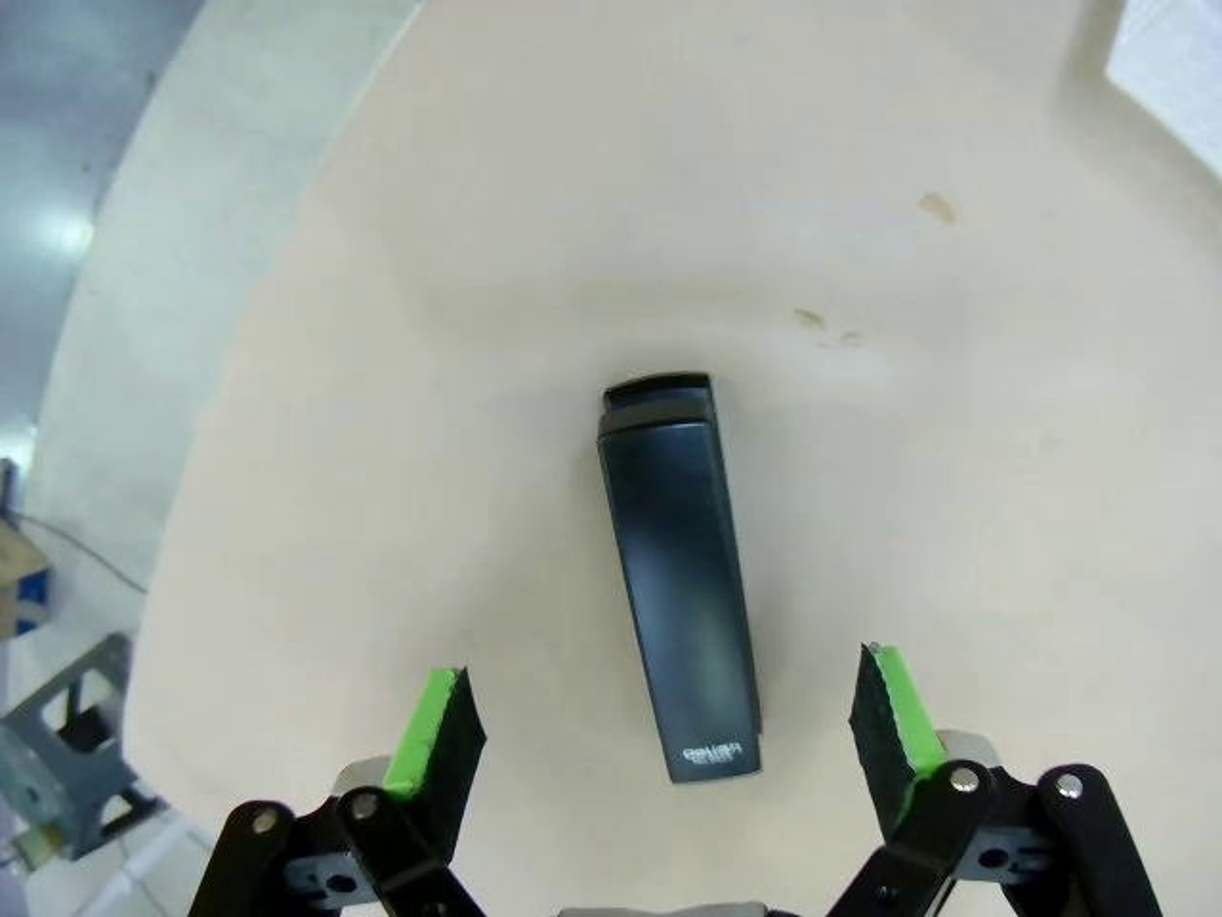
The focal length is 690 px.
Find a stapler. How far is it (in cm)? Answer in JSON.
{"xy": [678, 574], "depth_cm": 16.3}
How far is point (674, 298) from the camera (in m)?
0.201
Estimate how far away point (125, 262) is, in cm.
110.4
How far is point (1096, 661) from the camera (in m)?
0.207
